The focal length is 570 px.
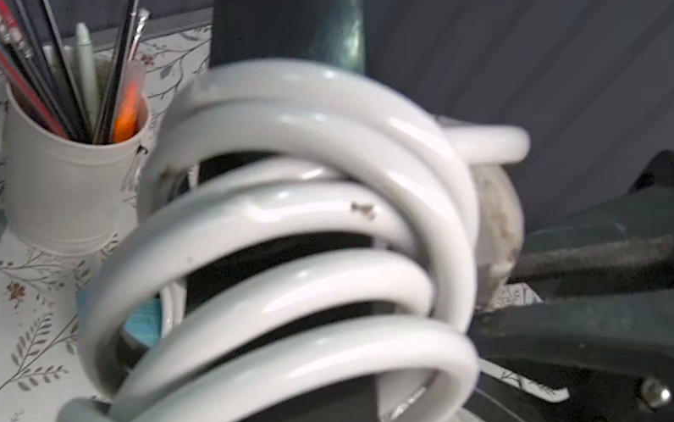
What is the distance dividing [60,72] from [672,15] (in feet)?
1.803

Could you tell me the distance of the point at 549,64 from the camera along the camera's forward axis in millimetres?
685

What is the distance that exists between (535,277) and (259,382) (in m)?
0.105

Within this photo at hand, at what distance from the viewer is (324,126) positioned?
3.21 inches

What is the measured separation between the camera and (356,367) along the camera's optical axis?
0.076 metres

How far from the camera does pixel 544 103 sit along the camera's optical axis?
0.700 metres

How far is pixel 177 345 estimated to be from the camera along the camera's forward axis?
0.233 ft

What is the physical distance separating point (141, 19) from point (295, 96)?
375 mm

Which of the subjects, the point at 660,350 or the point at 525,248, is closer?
the point at 660,350

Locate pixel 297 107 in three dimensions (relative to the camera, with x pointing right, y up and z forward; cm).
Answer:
(-0.6, 1.3, 8.2)

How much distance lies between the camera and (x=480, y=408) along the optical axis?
0.161 meters

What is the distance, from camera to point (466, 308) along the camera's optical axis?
0.093 m

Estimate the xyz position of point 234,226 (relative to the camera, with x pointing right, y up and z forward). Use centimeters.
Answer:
(-1.4, -0.2, 7.5)

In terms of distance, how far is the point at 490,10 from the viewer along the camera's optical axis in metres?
0.703

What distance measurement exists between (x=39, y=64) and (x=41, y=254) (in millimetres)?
132

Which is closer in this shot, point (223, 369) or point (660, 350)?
point (223, 369)

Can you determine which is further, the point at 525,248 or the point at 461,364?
the point at 525,248
